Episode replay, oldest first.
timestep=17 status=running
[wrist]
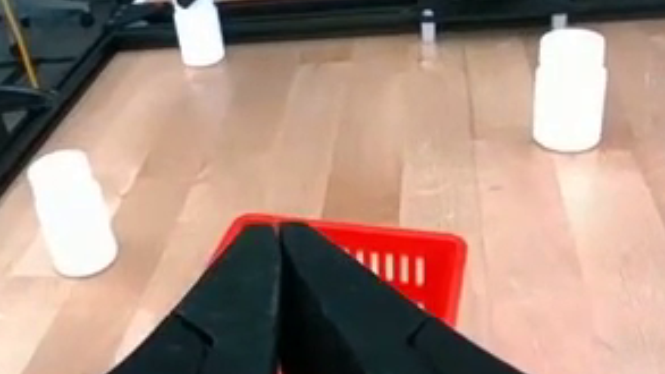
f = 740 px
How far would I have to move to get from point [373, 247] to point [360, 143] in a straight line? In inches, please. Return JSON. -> {"estimate_in": 7.3}
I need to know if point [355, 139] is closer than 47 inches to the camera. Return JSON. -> {"estimate": true}
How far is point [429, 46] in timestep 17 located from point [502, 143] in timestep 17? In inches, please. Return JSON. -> {"estimate_in": 6.9}
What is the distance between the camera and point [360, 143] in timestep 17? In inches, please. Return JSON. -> {"estimate_in": 21.6}
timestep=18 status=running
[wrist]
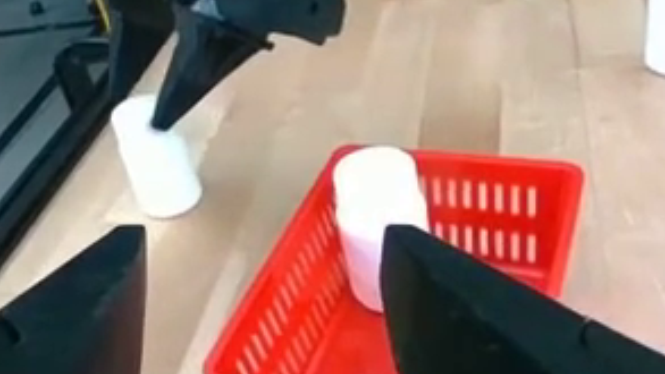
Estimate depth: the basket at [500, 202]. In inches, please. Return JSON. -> {"estimate_in": 14.5}
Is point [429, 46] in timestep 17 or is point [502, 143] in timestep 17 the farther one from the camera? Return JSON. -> {"estimate": "point [429, 46] in timestep 17"}
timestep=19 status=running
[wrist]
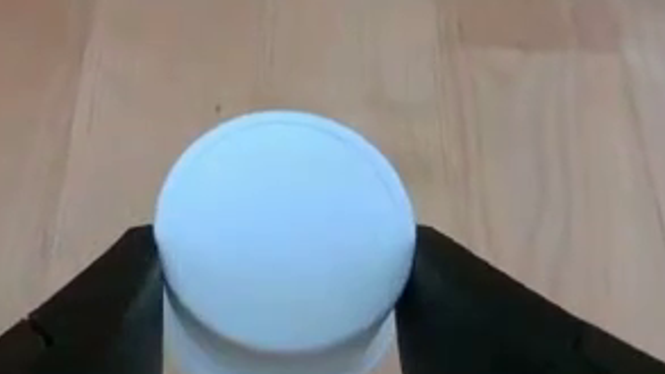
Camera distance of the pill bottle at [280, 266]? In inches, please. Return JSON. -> {"estimate_in": 4.1}
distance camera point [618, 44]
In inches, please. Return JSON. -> {"estimate_in": 8.4}
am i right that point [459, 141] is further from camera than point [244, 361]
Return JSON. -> {"estimate": true}
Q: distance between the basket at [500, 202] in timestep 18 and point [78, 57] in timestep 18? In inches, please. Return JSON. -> {"estimate_in": 16.2}
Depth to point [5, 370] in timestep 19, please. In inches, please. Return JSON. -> {"estimate_in": 2.4}
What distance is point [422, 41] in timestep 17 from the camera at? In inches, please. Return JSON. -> {"estimate_in": 26.9}
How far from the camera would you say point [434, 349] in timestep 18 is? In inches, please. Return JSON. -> {"estimate_in": 3.6}
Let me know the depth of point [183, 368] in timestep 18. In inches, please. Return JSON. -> {"estimate_in": 14.2}
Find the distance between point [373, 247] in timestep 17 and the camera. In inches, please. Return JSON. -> {"estimate_in": 14.7}
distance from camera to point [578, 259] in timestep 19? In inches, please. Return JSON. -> {"estimate_in": 7.3}
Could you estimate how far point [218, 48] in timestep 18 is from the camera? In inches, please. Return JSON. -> {"estimate_in": 15.8}
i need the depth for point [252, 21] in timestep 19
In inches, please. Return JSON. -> {"estimate_in": 8.0}
